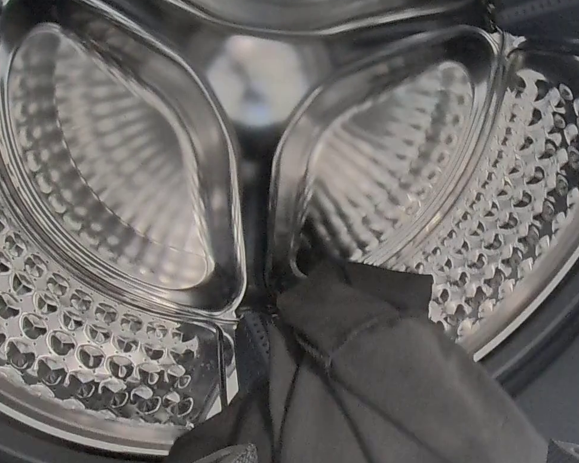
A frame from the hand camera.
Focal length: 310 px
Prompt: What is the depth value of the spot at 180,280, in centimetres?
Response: 34.0 centimetres

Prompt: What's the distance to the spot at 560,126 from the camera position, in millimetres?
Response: 186 millimetres

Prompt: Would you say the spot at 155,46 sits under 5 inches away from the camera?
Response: No

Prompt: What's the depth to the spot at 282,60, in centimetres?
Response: 23.7 centimetres

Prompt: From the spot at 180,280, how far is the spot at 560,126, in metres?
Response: 0.388 metres

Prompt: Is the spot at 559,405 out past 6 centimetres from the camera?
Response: Yes

